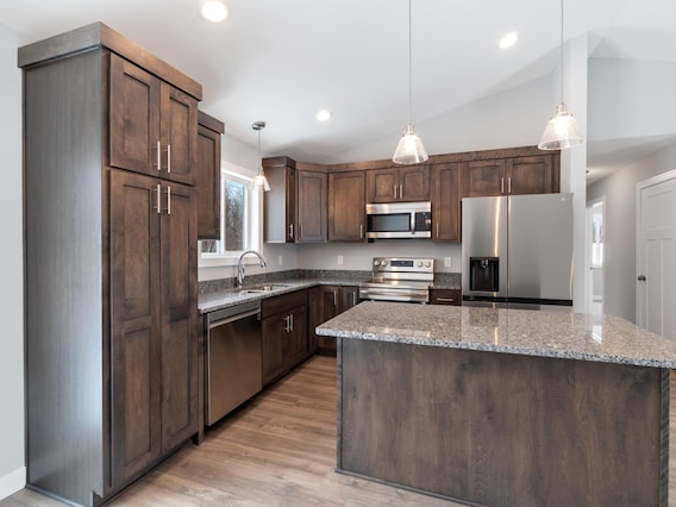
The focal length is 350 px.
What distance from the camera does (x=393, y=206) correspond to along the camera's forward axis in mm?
4036

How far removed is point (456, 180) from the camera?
376 cm

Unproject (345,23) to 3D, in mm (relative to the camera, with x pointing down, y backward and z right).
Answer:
(-1530, -2343, 55)

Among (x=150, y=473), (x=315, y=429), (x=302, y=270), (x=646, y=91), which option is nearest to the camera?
(x=150, y=473)

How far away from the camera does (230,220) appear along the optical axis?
3.69 m

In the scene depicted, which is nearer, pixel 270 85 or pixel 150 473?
pixel 150 473

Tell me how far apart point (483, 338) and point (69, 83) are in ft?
7.47

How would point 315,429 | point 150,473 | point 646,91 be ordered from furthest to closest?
point 646,91, point 315,429, point 150,473

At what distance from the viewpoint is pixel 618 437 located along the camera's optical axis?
149 centimetres

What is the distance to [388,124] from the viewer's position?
4150 mm

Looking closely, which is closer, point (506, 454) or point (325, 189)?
point (506, 454)

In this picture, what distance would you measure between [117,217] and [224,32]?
1314 millimetres

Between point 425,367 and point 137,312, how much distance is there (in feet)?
4.98

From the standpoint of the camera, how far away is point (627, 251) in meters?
4.60

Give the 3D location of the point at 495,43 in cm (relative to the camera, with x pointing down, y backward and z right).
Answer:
(-180, -298, 135)

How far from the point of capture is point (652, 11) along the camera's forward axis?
2.75m

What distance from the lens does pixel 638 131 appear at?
11.2 feet

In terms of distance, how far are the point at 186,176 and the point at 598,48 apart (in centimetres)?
392

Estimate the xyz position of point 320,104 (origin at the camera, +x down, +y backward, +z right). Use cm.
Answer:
(-141, -333, -16)

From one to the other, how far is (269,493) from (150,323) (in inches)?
43.5

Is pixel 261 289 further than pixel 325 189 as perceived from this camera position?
No

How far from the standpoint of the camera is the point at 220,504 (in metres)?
1.80

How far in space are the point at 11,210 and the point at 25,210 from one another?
6 centimetres
